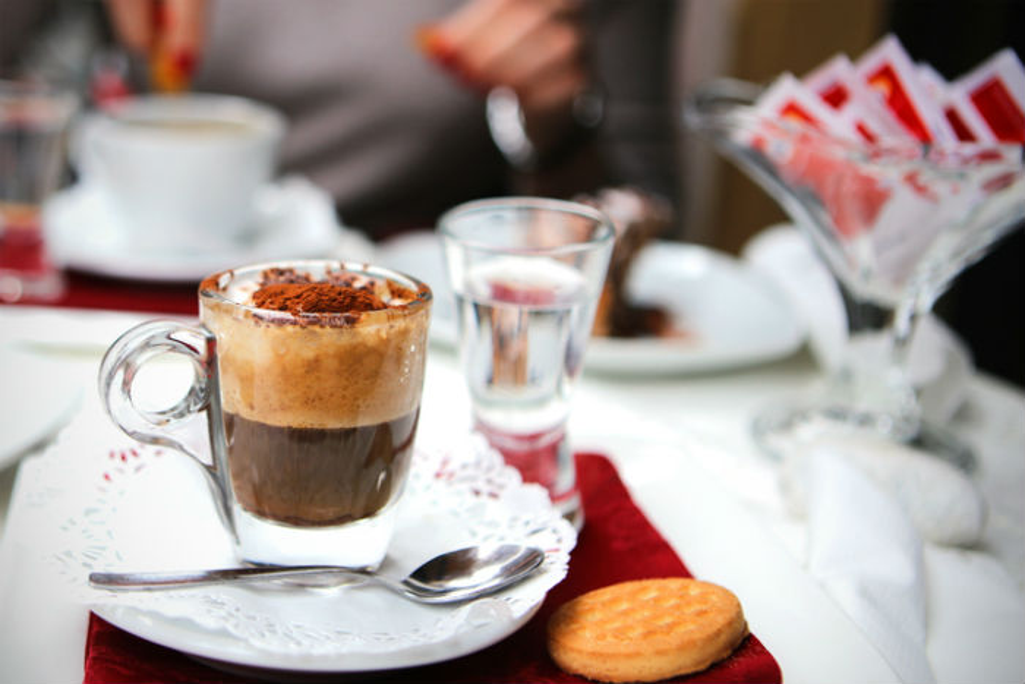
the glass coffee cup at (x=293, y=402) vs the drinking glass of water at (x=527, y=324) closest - the glass coffee cup
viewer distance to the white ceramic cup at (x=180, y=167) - 67.4 cm
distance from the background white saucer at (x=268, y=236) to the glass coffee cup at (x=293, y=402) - 36.5 cm
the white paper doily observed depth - 37.2 cm
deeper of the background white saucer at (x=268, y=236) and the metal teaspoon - the background white saucer
